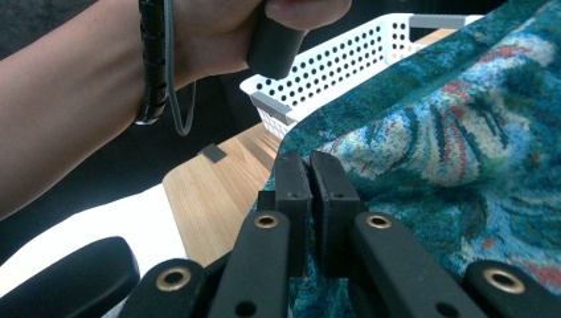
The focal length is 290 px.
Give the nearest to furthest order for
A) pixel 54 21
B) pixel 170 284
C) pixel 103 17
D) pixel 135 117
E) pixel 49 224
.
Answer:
pixel 170 284, pixel 103 17, pixel 135 117, pixel 54 21, pixel 49 224

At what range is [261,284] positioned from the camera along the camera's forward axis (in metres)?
0.052

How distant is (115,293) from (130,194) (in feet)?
2.915

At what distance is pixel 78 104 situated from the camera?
15.2 centimetres

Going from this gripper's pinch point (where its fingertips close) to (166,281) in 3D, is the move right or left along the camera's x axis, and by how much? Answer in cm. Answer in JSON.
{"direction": "left", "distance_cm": 3.1}

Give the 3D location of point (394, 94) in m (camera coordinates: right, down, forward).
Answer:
(0.053, -0.030, 0.132)

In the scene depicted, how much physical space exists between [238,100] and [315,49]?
0.785m

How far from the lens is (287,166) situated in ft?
0.323

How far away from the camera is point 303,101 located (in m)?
0.410

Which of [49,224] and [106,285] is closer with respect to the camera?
[106,285]

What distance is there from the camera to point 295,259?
3.16 inches

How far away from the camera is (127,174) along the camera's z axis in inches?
39.64

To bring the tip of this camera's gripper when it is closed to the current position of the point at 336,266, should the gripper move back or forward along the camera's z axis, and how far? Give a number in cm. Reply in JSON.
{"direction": "back", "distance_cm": 3.4}

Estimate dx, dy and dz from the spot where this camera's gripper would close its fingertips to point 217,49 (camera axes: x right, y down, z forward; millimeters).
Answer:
(-40, -64, 34)

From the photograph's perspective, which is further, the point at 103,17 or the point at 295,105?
the point at 295,105

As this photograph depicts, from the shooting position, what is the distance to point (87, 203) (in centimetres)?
98.6

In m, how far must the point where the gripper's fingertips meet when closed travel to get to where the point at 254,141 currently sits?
0.280

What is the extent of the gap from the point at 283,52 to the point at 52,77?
0.384 feet

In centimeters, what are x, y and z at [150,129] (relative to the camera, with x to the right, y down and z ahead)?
(-44.3, -10.5, 98.4)

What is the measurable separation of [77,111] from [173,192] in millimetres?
202

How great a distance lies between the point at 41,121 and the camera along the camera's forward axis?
14.7 cm

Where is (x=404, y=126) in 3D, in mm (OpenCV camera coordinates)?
(56, -15, 129)

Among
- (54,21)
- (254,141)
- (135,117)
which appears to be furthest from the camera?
(54,21)

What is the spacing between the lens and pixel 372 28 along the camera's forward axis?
0.422m

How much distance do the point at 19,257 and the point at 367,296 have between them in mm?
1359

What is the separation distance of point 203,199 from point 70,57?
0.660 feet
